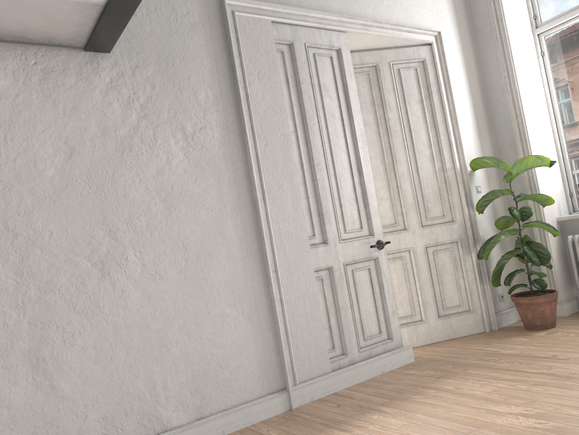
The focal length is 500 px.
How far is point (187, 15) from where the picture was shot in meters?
3.43

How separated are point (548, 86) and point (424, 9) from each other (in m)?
1.55

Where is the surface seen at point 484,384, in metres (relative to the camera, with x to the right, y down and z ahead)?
(1.26, 1.05, 3.24)

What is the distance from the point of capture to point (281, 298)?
3.52 m

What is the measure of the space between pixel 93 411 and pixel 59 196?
1.20 meters

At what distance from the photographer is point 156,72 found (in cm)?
325

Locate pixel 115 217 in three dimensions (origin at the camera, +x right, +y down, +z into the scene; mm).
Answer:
(-1032, -27, 2976)

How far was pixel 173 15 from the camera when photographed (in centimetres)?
337

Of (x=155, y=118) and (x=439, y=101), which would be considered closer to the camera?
(x=155, y=118)

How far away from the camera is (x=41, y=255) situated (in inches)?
107

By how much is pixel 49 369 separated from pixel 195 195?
131 cm

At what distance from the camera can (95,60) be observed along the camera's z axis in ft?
9.98

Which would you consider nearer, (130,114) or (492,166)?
(130,114)

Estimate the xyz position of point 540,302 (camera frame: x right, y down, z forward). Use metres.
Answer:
(2.20, 0.70, 4.39)

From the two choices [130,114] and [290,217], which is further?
[290,217]

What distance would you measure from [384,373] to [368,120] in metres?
2.28

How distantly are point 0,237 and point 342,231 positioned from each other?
7.72ft

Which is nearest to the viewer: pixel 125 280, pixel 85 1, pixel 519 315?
pixel 85 1

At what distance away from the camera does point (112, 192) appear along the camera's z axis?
299 cm

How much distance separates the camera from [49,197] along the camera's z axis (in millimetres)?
2792

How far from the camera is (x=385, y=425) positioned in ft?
9.32

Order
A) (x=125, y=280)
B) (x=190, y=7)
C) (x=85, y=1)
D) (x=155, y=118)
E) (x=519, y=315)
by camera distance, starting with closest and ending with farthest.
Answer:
1. (x=85, y=1)
2. (x=125, y=280)
3. (x=155, y=118)
4. (x=190, y=7)
5. (x=519, y=315)

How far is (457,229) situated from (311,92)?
196 cm
